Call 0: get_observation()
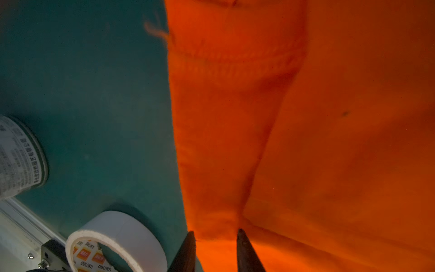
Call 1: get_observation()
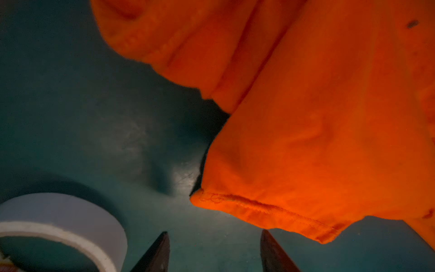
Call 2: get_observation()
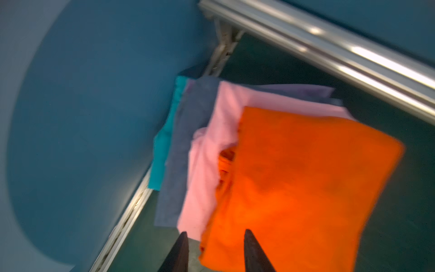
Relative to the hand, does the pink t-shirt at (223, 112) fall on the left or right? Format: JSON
{"value": "right"}
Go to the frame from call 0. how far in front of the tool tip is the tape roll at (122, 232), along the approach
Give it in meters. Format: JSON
{"value_m": 0.026}
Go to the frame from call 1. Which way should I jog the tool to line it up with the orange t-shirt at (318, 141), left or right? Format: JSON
{"value": "right"}
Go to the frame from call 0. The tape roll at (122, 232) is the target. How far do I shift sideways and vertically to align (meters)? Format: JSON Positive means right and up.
{"right_m": -0.081, "up_m": -0.040}
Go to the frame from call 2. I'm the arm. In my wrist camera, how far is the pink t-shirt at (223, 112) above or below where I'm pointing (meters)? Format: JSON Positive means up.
{"up_m": 0.029}
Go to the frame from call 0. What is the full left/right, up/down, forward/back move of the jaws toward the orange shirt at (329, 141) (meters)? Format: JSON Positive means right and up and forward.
{"right_m": 0.055, "up_m": 0.055, "forward_m": 0.002}
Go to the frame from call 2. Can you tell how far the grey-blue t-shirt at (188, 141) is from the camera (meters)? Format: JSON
{"value_m": 0.221}
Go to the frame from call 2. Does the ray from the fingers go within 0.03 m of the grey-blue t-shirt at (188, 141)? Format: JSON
{"value": false}
